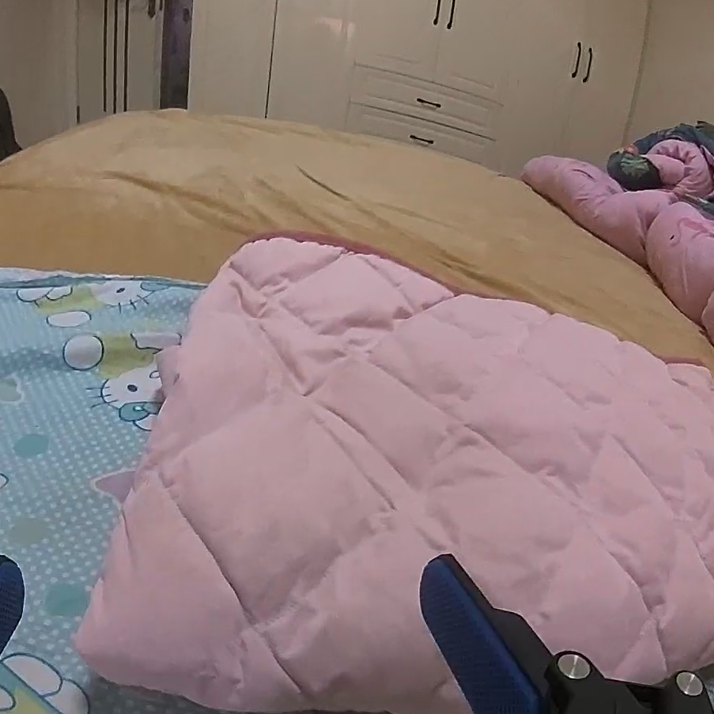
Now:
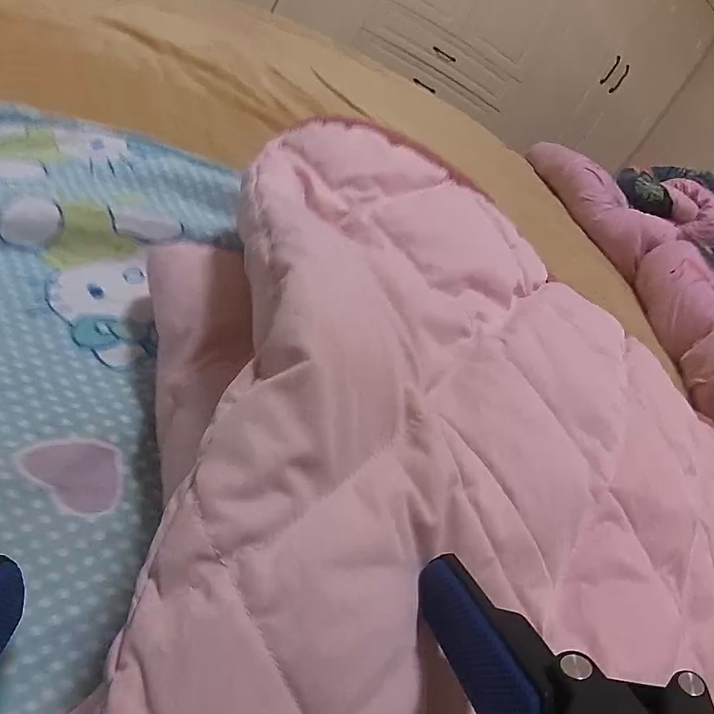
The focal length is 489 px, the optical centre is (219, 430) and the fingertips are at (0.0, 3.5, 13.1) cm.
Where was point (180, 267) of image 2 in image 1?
[172, 362]
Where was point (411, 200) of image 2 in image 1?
[310, 280]
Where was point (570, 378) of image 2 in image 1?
[431, 360]
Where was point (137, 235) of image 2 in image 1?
[151, 347]
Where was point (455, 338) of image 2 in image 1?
[332, 359]
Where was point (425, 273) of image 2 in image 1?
[314, 326]
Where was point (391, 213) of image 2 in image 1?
[291, 295]
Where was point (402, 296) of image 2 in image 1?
[288, 346]
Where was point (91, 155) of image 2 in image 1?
[117, 299]
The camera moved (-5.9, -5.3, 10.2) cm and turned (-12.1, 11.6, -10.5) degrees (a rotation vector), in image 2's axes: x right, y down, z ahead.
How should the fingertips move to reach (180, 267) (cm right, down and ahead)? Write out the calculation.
Same point in image 1: (172, 362)
Lens distortion: small
With the camera's turn undone = (172, 362) rotated by (12.1, -11.6, 10.5) degrees = (88, 229)
Shift in x = 88 − 180 = -92 px
Pixels from centre = 88 − 219 = -131 px
Depth = (focal length × move right − pixels from centre × move ahead) / shift = (489 × (-5.9) − (-131) × 10.2) / (-92) = (-2885.1 − (-1336.2)) / (-92) = -1548.9 / (-92) = 16.8 cm
Right of the camera ≈ -1.4 cm
Down from the camera ≈ -5.8 cm
Offset = (right, down, depth) − fingertips = (-1.4, -5.8, 16.8) − (0.0, 3.5, 13.1) = (-1.4, -9.3, 3.7) cm
Between the fingers? no
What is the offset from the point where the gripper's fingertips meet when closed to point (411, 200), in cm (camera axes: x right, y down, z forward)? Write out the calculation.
Same point in image 1: (310, 280)
Lens distortion: too large to triangulate
Depth ≈ 17.6 cm
Right of the camera ≈ 8.0 cm
Down from the camera ≈ -9.6 cm
Offset = (right, down, depth) − fingertips = (8.0, -9.6, 17.6) − (0.0, 3.5, 13.1) = (8.0, -13.1, 4.5) cm
Between the fingers? no
